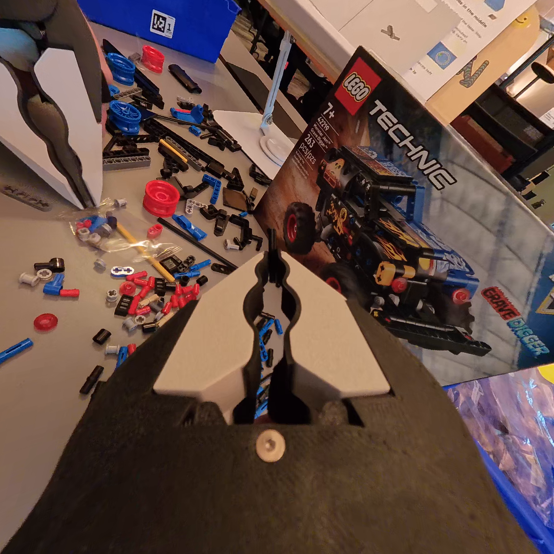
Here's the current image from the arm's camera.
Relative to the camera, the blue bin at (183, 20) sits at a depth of 42.8 cm.
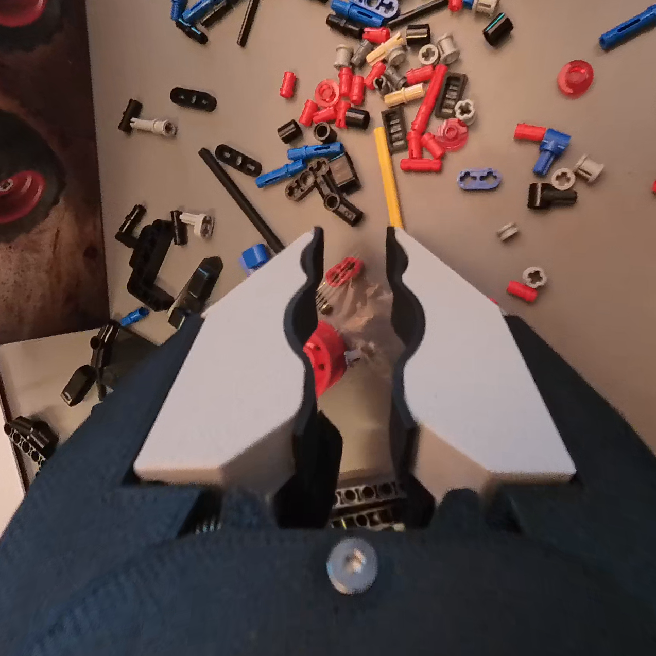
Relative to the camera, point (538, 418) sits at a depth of 7.1 cm.
